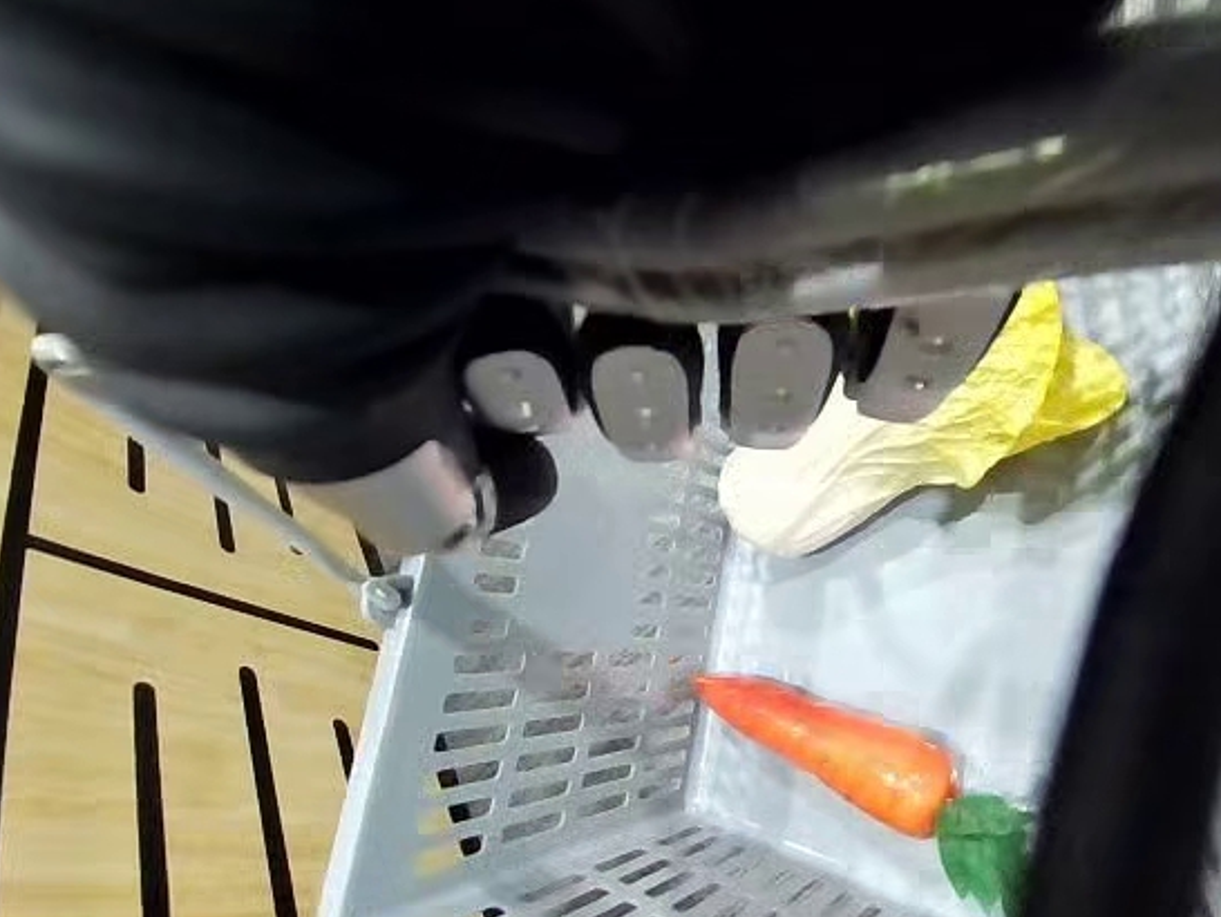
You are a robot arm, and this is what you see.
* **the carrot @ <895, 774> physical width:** 1.3 inches.
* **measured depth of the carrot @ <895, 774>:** 10.9 inches.
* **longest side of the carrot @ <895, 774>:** 4.3 inches.
